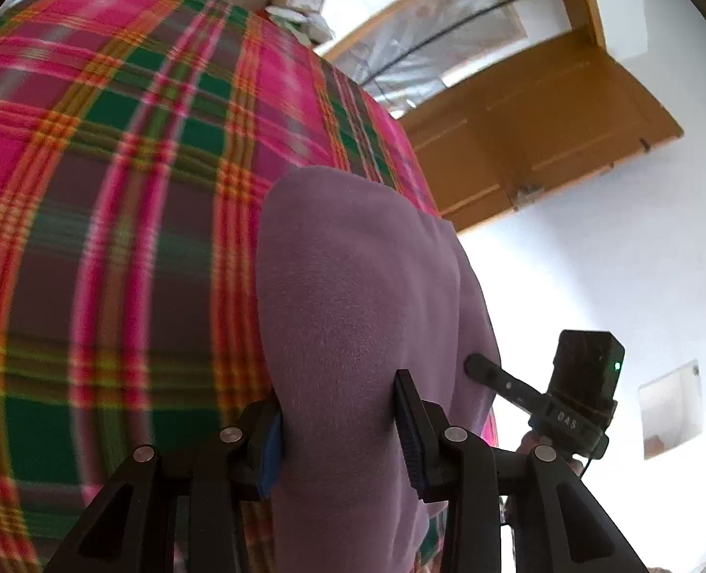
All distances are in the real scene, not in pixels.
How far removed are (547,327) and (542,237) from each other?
46.5 centimetres

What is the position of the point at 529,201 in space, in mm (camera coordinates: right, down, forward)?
(812, -398, 1181)

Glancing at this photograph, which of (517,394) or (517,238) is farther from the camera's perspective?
(517,238)

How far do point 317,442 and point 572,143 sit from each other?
1.617 meters

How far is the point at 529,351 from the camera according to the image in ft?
4.391

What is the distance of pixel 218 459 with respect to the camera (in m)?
0.069

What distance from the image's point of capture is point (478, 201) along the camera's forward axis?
1.365 meters

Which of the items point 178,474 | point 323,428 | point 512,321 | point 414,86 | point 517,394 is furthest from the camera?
point 414,86

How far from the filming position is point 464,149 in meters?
1.471

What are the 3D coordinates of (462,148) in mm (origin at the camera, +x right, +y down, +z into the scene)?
(609, -772, 1477)

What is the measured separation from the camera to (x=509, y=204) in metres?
1.251

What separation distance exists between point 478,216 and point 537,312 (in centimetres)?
57.4

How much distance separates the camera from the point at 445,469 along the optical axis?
76 mm

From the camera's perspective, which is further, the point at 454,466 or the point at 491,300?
the point at 491,300

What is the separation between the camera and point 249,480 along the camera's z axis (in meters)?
0.066

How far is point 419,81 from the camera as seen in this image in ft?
5.331

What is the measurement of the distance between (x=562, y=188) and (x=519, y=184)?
8.62 inches
